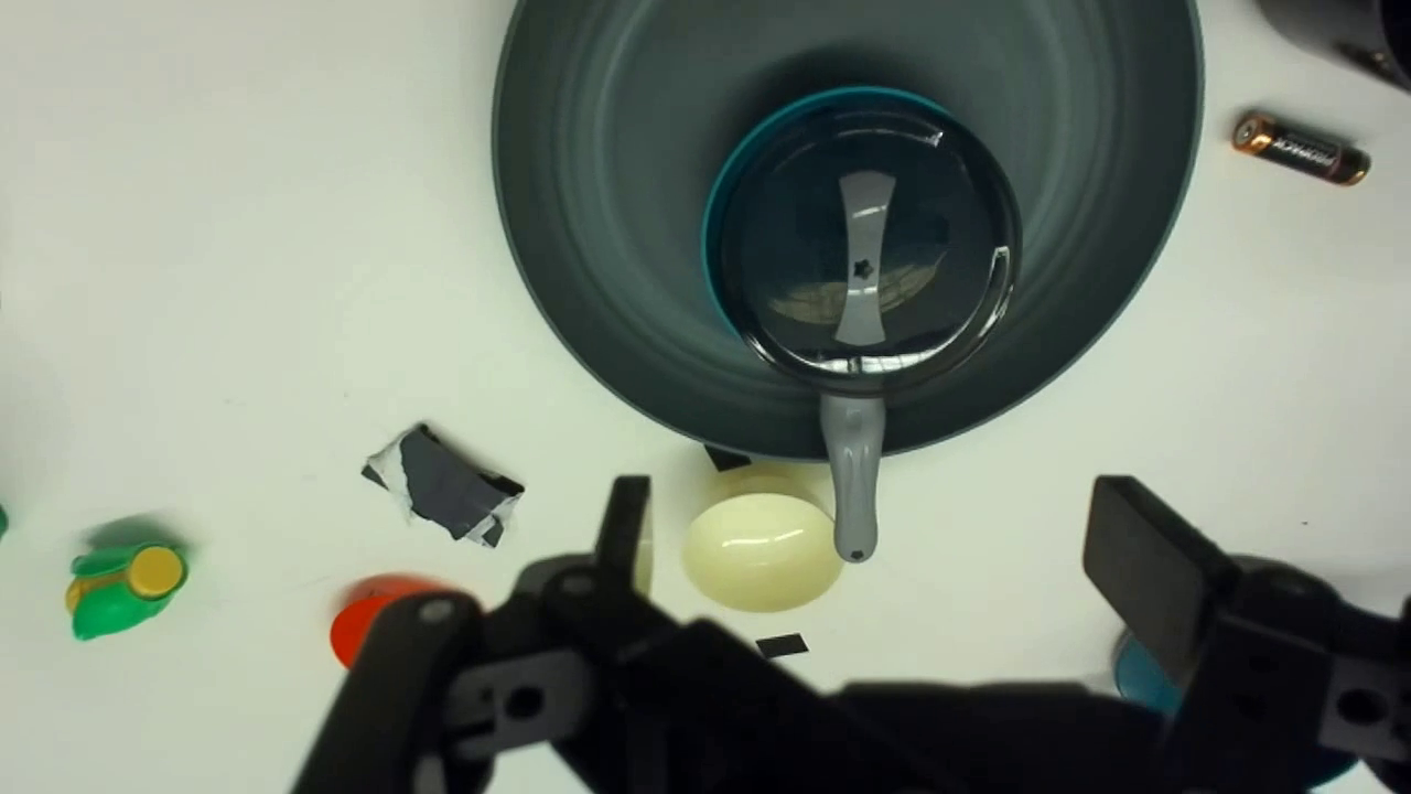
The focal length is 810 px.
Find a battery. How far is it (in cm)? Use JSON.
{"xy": [1302, 149], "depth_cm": 29.8}
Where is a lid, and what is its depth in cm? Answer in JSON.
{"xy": [789, 242], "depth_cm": 29.9}
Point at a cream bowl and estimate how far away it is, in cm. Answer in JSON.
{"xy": [761, 557], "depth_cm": 40.8}
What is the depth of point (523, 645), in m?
0.112
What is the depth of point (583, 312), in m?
0.346
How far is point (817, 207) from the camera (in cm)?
29.1
